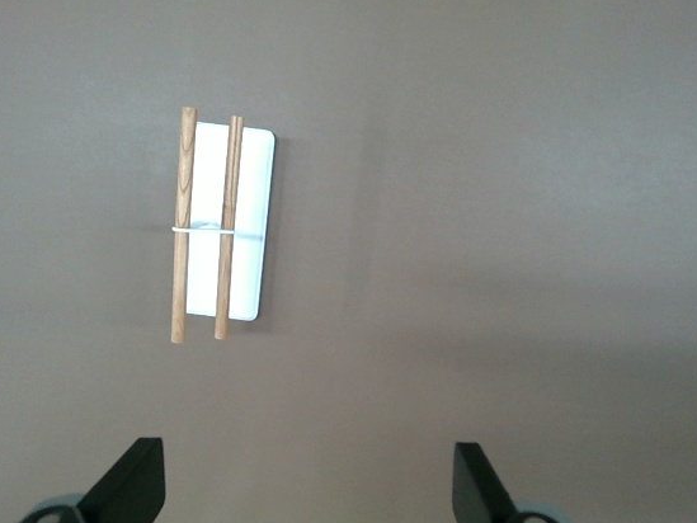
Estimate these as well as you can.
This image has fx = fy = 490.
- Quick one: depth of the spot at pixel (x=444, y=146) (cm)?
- About 61.5 centimetres from the camera.
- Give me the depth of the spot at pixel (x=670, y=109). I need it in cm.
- 61.2 centimetres, roughly.
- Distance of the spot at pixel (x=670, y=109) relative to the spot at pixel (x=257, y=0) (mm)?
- Roughly 518 millimetres in a straight line.
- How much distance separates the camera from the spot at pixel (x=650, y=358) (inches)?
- Depth: 25.5 inches.
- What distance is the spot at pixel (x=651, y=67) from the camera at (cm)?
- Approximately 60.6 centimetres.
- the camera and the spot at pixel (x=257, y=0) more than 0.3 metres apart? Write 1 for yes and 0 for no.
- 1
